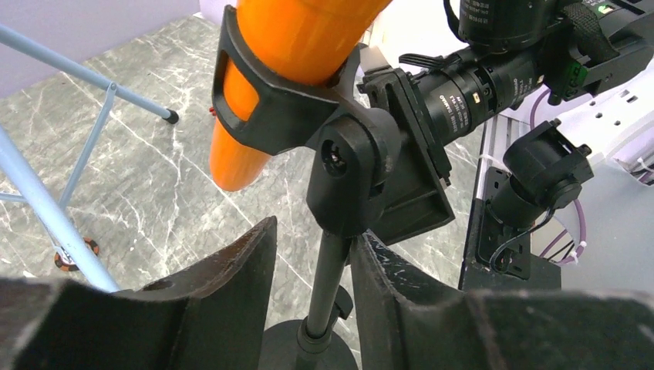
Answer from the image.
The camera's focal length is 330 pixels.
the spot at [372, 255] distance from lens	0.100 m
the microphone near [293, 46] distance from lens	0.080 m
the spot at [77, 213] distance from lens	0.389 m
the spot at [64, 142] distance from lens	0.456 m
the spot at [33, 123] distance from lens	0.471 m
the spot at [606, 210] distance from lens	0.536 m
